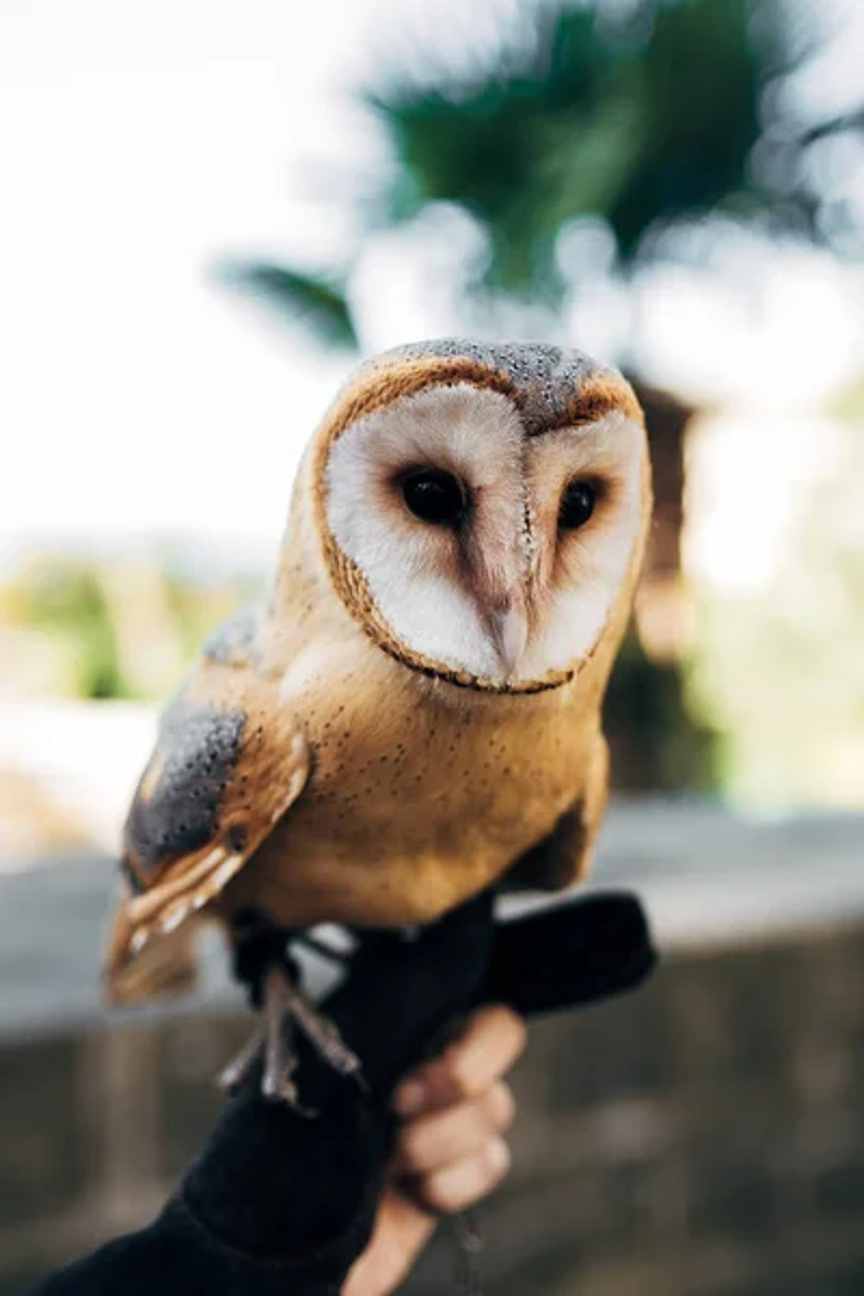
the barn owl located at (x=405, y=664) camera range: 513mm
